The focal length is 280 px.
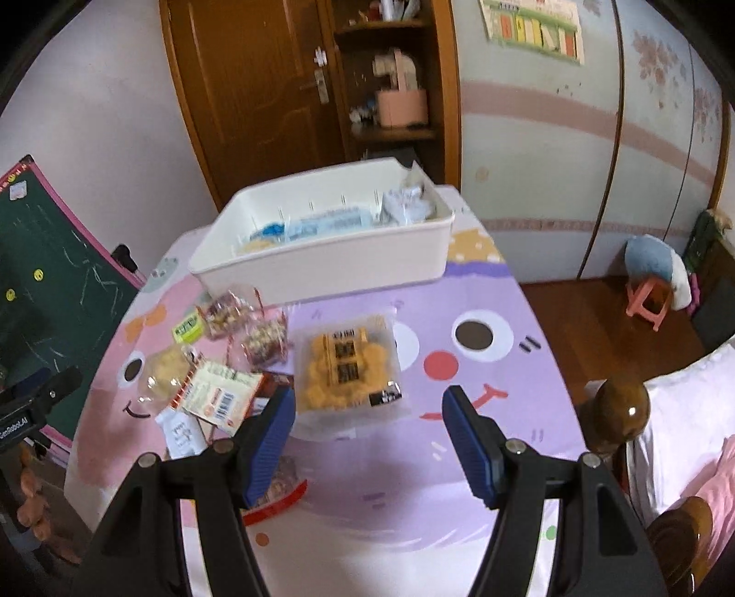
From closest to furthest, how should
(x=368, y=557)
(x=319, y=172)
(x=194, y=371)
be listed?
(x=368, y=557) < (x=194, y=371) < (x=319, y=172)

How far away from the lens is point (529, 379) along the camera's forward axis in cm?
22.9

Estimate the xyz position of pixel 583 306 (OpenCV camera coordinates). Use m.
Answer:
(1.064, -0.046, 1.096)

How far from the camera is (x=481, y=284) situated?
0.32m

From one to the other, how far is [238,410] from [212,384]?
3.9cm

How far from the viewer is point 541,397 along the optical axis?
21.4 cm

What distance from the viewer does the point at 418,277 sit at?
0.32 metres

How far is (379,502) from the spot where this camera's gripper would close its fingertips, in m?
0.12

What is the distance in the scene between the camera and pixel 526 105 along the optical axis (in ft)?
2.04

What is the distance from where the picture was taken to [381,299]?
324mm

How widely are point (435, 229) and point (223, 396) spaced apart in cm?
26.2

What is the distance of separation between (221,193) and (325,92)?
86.3 centimetres

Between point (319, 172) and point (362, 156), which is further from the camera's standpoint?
point (362, 156)

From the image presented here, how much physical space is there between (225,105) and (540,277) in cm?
187.9

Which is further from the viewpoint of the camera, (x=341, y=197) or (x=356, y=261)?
(x=341, y=197)

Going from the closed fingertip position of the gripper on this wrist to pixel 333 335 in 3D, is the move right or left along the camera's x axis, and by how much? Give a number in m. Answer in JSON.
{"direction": "left", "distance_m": 0.031}

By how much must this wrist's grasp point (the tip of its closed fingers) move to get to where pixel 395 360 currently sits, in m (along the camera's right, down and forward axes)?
(0.021, 0.000, 0.099)

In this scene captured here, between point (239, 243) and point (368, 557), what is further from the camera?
point (239, 243)

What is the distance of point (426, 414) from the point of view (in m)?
0.23

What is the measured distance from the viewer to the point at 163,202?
39.52 inches

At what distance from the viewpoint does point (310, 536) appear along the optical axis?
164mm

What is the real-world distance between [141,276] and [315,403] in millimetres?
776

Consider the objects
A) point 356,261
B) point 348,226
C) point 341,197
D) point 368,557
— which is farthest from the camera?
point 341,197

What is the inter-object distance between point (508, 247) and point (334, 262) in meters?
1.03

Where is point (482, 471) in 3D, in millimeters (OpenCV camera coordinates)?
(33, 45, 68)

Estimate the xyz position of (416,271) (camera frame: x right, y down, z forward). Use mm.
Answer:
(55, -51, 315)

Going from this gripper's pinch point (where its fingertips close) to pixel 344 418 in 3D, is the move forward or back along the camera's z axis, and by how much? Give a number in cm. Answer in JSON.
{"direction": "forward", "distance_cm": 7.4}
